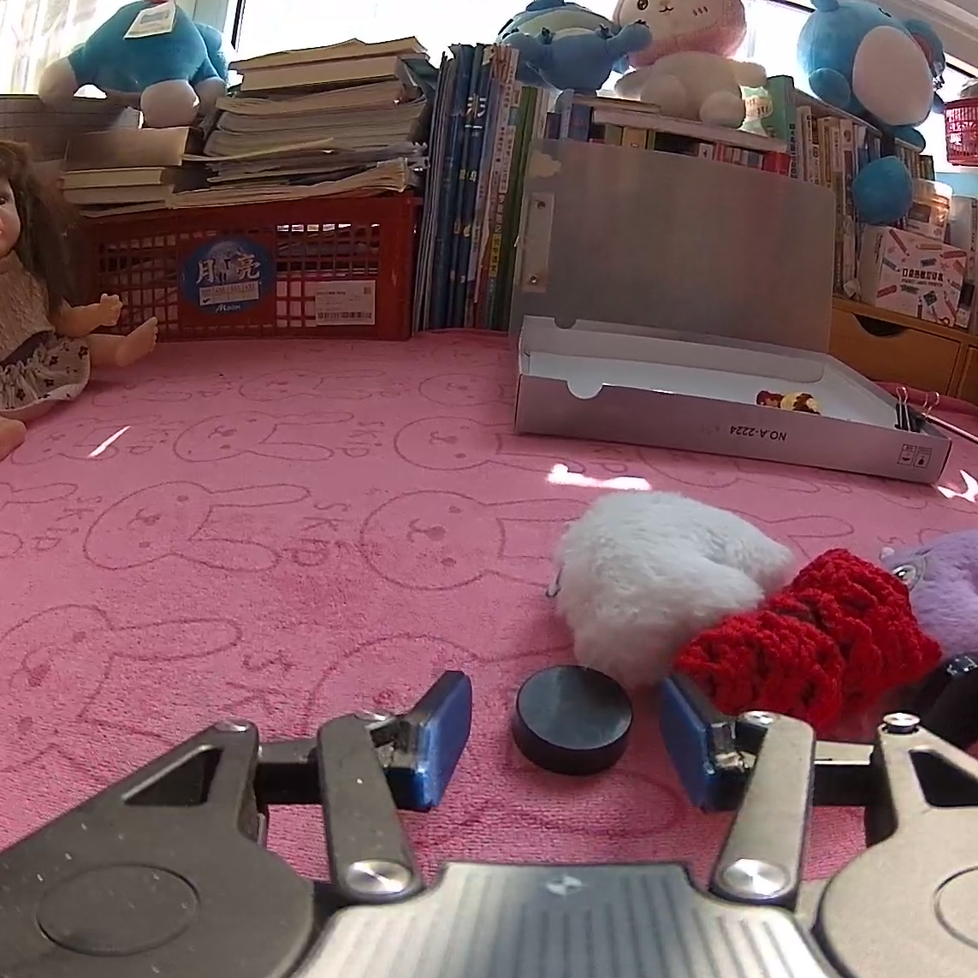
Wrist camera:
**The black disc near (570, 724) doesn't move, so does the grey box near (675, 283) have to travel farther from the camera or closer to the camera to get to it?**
Closer

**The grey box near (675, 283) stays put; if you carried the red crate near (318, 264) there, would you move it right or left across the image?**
Right

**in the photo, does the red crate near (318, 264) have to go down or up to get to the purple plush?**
Down

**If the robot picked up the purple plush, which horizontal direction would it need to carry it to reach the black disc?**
Left

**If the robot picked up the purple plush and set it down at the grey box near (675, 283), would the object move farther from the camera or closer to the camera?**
Farther

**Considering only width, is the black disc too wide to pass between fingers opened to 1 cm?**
Yes

